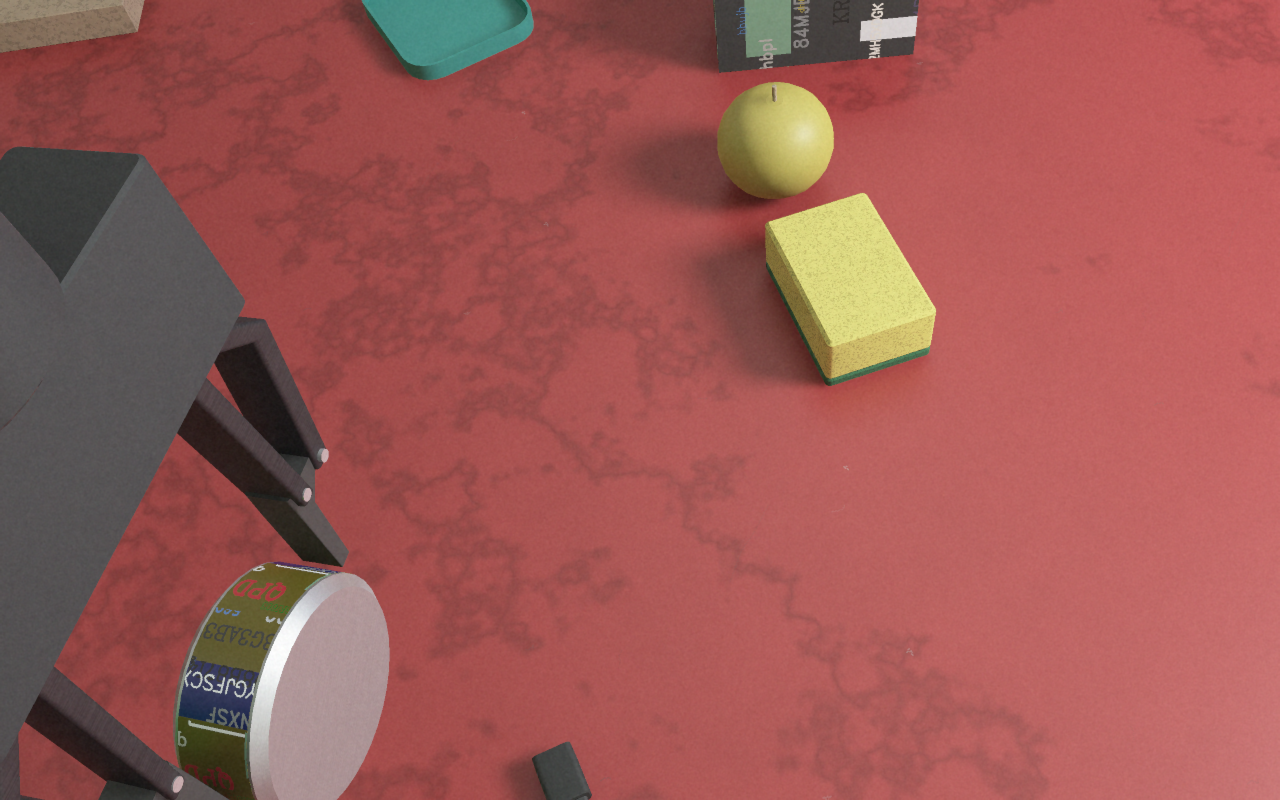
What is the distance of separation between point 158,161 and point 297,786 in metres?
0.528

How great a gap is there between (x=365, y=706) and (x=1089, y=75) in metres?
0.581

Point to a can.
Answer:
(283, 685)

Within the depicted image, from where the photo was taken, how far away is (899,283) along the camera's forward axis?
61.9 centimetres

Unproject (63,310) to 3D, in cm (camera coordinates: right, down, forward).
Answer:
(-12.3, -1.9, 25.5)

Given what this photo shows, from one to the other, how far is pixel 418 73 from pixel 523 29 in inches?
3.04

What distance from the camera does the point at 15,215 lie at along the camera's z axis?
0.281m

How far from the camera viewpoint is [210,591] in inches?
23.71

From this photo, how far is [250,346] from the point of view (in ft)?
1.168

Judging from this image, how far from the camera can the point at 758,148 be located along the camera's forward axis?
666mm

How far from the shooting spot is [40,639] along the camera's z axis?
0.270 meters

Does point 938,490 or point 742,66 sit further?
point 742,66

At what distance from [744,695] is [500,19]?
510mm

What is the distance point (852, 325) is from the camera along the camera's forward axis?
0.607 meters

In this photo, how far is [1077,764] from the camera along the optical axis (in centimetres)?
51.2

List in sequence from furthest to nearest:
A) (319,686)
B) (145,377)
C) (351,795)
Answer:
1. (351,795)
2. (319,686)
3. (145,377)

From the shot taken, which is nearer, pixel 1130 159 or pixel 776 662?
pixel 776 662

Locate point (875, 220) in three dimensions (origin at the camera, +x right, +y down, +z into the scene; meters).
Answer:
(0.127, -0.097, 0.645)
